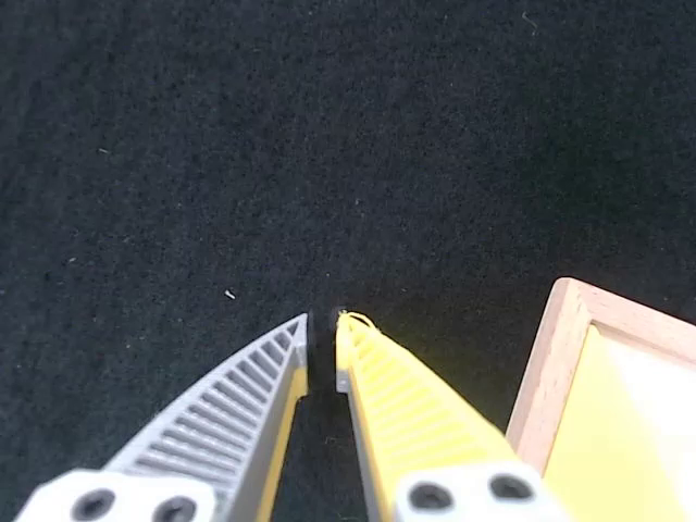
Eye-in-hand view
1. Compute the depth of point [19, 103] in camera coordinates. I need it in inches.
Its depth is about 5.6 inches.
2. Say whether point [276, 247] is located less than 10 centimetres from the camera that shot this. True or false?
False.
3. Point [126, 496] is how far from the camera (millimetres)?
I'd say 68 millimetres.
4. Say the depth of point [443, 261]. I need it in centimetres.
Roughly 14.9 centimetres.
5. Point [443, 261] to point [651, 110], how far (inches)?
Around 3.4 inches, point to point.
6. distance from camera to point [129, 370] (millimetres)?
Roughly 139 millimetres from the viewpoint.
